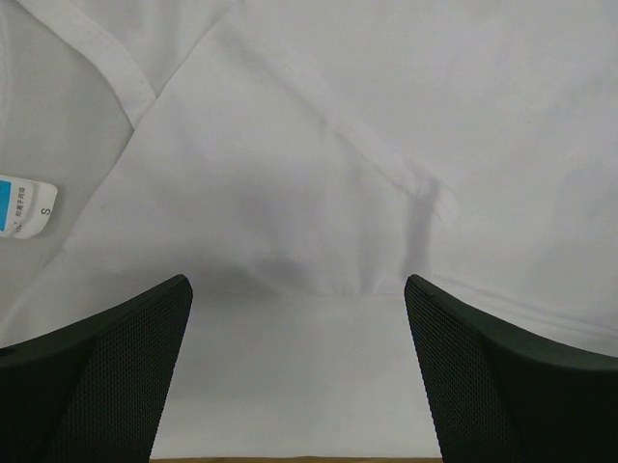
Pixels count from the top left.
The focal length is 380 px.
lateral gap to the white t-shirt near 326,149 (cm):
right: 1.5
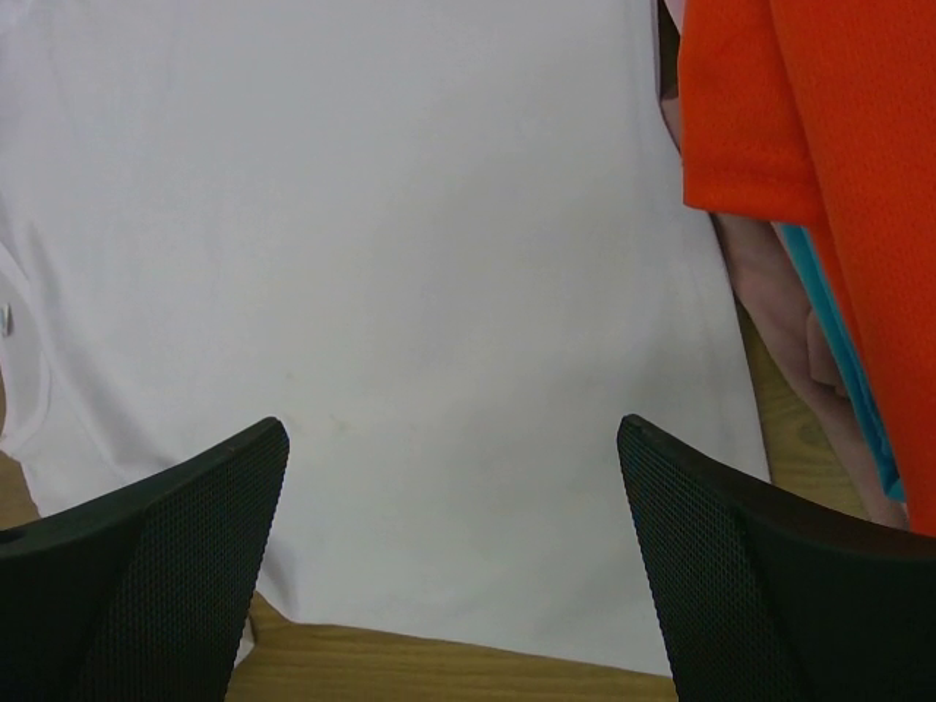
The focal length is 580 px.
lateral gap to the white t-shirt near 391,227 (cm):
left: 3.2
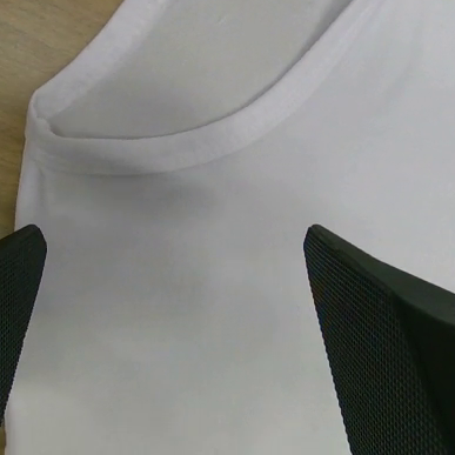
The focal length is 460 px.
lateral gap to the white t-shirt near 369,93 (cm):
right: 8.6
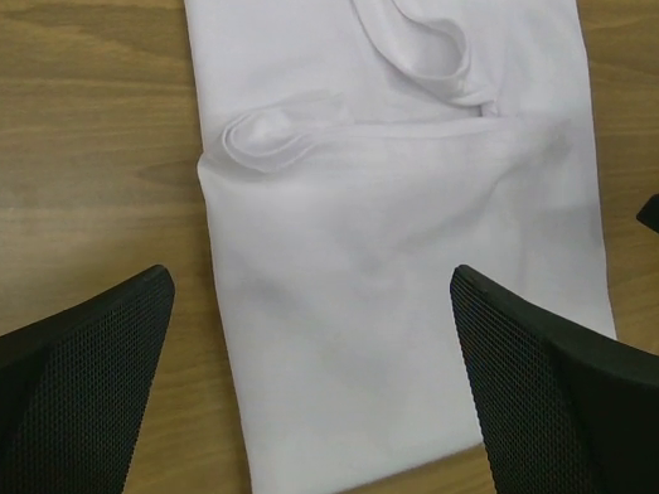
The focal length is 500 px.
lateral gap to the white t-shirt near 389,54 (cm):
right: 4.0
